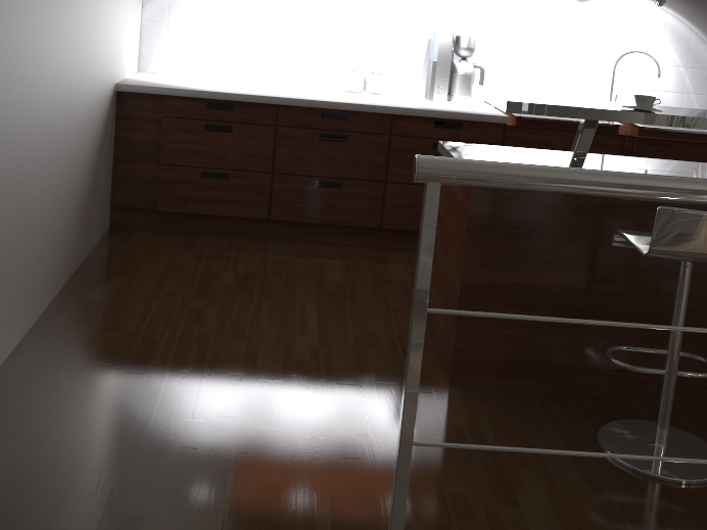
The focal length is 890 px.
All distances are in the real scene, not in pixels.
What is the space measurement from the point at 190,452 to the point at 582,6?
3776 millimetres

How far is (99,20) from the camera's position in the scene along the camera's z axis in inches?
159

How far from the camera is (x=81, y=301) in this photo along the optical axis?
12.5 ft

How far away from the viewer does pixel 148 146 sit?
15.6ft

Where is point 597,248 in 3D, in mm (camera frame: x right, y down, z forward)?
(873, -63, 3264)

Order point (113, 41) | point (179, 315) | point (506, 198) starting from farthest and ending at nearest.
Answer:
point (113, 41) > point (179, 315) > point (506, 198)

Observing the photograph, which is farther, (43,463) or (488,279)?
(488,279)

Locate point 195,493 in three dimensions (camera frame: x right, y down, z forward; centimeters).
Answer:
(-43, 60, 255)

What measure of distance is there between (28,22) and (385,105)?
2.21 metres

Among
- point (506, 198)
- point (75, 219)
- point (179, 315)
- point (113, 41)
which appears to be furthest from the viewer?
point (113, 41)

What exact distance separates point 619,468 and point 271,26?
330 centimetres

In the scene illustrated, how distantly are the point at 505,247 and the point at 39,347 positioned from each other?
172 cm

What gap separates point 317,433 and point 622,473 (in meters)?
0.94

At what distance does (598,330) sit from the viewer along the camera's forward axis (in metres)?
3.36

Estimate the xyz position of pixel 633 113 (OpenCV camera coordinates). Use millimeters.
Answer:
(931, -500, 2947)

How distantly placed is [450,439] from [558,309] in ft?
2.20

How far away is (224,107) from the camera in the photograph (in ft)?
15.4

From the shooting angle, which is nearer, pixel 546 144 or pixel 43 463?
pixel 43 463

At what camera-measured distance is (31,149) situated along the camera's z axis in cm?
318

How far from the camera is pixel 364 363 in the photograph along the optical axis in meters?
3.49

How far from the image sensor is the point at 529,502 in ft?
8.80

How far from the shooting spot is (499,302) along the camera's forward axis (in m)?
3.30
